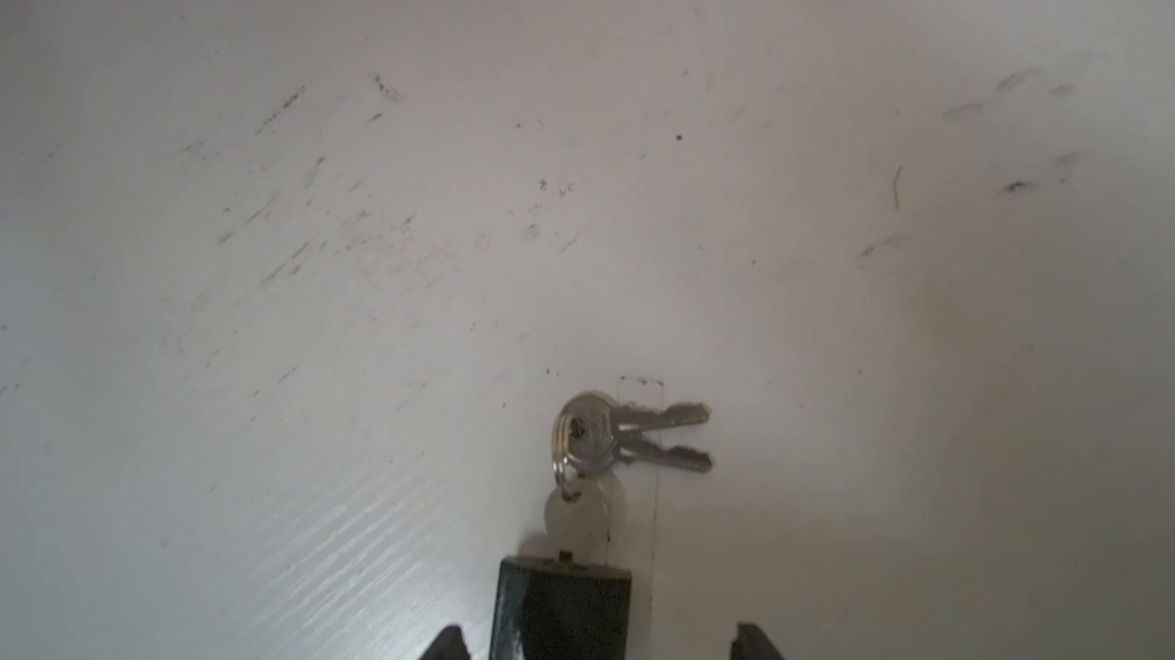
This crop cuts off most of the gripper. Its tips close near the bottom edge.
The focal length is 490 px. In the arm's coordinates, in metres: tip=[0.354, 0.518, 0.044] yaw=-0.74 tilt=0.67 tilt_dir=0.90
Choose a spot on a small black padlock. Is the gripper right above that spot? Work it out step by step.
Small black padlock: at (558, 632)
Where the gripper would land: (600, 623)
Error right in the image ≈ -0.009 m
Error up in the image ≈ -0.002 m
Image right, in the arm's axes = (cos(yaw), sin(yaw)) = (cos(-0.74), sin(-0.74)) = (0.738, -0.674)
Image up, in the arm's axes = (-sin(yaw), cos(yaw)) = (0.674, 0.738)
Move = error right * image right + error up * image up = -0.009 * (0.738, -0.674) + (-0.002) * (0.674, 0.738) = (-0.008, 0.005) m
New position = tip + move = (0.354, 0.518) + (-0.008, 0.005) = (0.346, 0.523) m
Length of the move = sqrt((-0.008)^2 + 0.005^2) = 0.009 m
Lined up (within 0.02 m)? 0.009 < 0.02, so yes
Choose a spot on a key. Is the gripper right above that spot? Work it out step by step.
Key: at (584, 514)
Where the gripper would land: (600, 623)
Error right in the image ≈ -0.004 m
Error up in the image ≈ 0.022 m
Image right, in the arm's axes = (cos(yaw), sin(yaw)) = (cos(-0.74), sin(-0.74)) = (0.738, -0.674)
Image up, in the arm's axes = (-sin(yaw), cos(yaw)) = (0.674, 0.738)
Move = error right * image right + error up * image up = -0.004 * (0.738, -0.674) + 0.022 * (0.674, 0.738) = (0.012, 0.019) m
New position = tip + move = (0.354, 0.518) + (0.012, 0.019) = (0.366, 0.537) m
Length of the move = sqrt(0.012^2 + 0.019^2) = 0.022 m
Lined up (within 0.02 m)? 0.022 >= 0.02, so no
